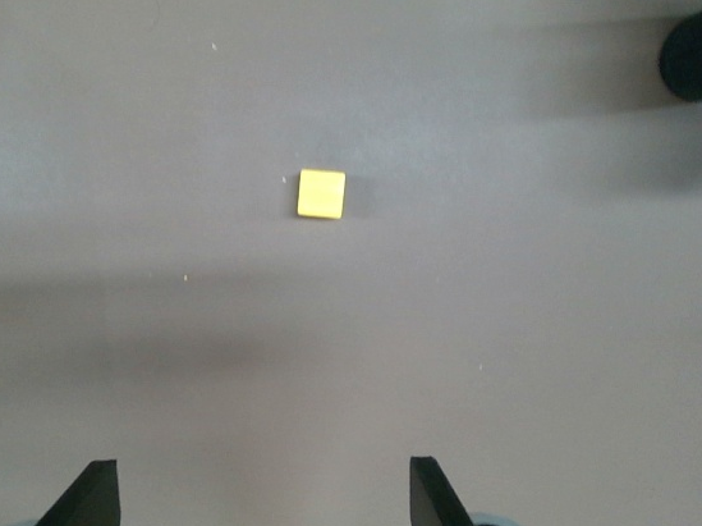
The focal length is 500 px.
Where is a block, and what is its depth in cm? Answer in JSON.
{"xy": [321, 192], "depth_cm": 55.4}
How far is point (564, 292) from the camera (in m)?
0.617
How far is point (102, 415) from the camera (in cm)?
66.5
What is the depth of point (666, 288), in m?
0.612
